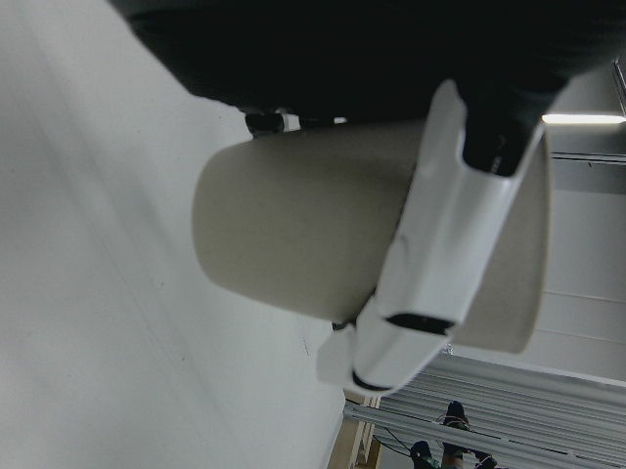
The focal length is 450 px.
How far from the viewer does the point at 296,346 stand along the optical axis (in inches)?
30.82

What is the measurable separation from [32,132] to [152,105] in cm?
11.2

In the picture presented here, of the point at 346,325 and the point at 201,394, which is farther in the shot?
the point at 201,394

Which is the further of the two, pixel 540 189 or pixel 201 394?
pixel 201 394

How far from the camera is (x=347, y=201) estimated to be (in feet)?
0.374

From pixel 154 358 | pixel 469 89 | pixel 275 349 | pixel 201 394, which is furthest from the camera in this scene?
pixel 275 349

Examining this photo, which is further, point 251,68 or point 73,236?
point 73,236

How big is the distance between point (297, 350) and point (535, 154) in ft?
2.399

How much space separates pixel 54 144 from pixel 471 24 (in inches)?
11.51

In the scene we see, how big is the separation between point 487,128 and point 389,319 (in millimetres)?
42

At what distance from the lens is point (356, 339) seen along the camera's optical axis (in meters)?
0.108

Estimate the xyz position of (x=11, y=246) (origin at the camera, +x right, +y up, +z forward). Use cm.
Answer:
(-18.1, -0.8, 26.9)

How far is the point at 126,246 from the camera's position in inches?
14.13

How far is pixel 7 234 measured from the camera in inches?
10.48

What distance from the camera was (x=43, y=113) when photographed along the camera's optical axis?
0.914 feet

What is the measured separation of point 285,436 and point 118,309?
522 millimetres

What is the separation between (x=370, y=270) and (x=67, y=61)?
0.275 meters

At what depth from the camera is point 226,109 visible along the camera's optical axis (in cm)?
47.7

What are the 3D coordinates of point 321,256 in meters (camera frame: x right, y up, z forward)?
(0.002, -0.006, 0.117)

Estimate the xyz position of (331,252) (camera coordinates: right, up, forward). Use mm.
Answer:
(4, -5, 116)

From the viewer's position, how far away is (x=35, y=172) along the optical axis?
0.278 m

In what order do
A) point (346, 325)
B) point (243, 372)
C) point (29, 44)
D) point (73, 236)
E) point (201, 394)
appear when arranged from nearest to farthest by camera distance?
point (346, 325)
point (29, 44)
point (73, 236)
point (201, 394)
point (243, 372)

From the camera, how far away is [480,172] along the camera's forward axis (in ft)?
0.244
